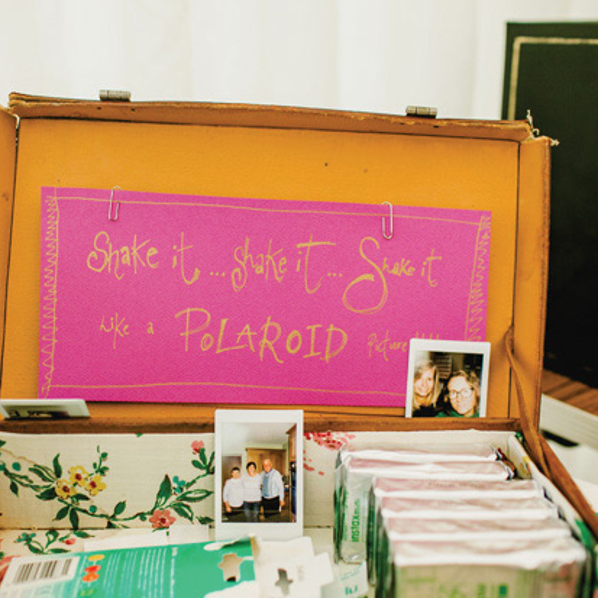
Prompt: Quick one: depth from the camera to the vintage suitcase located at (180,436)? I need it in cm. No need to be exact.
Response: 45

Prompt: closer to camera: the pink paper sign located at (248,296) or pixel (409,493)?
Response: pixel (409,493)

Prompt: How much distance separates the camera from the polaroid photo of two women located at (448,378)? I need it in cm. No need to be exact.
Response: 48

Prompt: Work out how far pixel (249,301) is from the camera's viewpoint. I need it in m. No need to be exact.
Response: 0.48

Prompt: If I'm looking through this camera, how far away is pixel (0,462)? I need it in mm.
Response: 451

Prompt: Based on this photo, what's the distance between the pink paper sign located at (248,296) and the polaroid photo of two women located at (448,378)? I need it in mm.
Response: 147

